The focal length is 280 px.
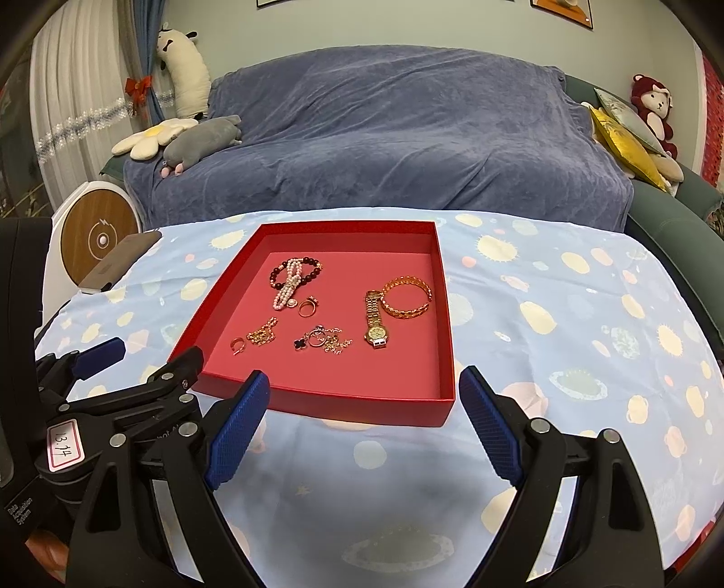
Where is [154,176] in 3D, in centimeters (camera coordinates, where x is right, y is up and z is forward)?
(-97.2, 55.0, 94.8)

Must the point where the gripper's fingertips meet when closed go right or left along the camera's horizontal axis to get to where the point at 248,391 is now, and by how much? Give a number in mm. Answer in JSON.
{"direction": "left", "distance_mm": 44}

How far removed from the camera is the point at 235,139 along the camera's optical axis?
117.1cm

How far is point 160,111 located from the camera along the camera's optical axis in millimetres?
1128

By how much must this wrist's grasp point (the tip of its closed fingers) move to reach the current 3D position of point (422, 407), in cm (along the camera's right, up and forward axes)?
(4.0, -4.0, 4.5)

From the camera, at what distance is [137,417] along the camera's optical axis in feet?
0.247

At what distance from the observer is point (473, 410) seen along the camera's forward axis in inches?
3.90

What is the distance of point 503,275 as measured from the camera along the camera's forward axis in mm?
326

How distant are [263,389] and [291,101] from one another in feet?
4.805

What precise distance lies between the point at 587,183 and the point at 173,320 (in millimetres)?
1222

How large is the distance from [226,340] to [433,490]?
25.0 centimetres

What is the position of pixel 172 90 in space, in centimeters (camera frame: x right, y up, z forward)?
(-133.4, 143.1, 120.8)

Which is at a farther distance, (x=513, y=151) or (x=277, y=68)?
(x=277, y=68)

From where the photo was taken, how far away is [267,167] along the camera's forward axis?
879mm

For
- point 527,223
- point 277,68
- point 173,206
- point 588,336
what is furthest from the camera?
point 277,68

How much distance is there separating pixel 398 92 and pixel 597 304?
3.884 ft

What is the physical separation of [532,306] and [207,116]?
192.0 cm

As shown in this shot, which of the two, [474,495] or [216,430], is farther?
[474,495]

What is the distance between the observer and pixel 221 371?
0.814 ft

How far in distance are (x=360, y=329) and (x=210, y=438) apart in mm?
218

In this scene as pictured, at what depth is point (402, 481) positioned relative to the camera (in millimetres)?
167

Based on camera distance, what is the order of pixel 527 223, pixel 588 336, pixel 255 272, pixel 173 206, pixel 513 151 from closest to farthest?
1. pixel 588 336
2. pixel 255 272
3. pixel 527 223
4. pixel 513 151
5. pixel 173 206

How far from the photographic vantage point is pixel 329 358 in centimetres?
25.6

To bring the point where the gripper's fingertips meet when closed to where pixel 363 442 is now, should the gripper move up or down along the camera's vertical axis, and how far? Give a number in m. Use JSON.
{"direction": "down", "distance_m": 0.078}

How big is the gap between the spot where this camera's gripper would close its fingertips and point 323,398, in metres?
0.069

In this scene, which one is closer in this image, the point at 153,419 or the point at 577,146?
the point at 153,419

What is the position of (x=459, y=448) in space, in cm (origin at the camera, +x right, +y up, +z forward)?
(7.5, -11.9, 18.0)
